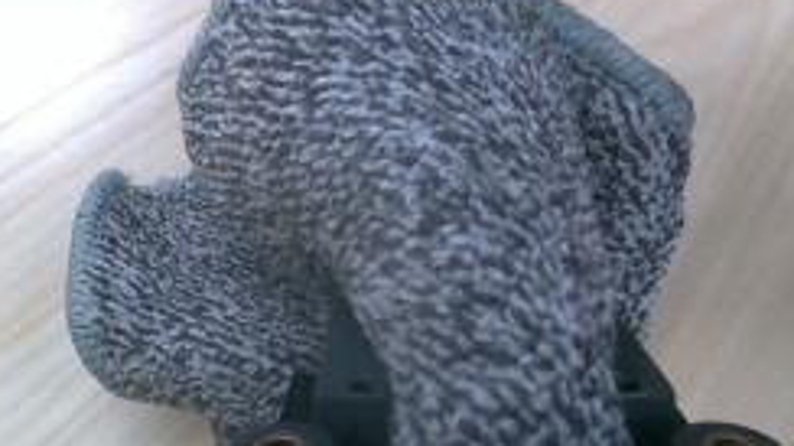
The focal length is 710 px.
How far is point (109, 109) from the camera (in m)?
0.196
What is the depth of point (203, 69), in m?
0.095
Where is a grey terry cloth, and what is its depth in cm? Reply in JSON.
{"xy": [437, 138], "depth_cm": 8.3}
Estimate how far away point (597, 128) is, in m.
0.101
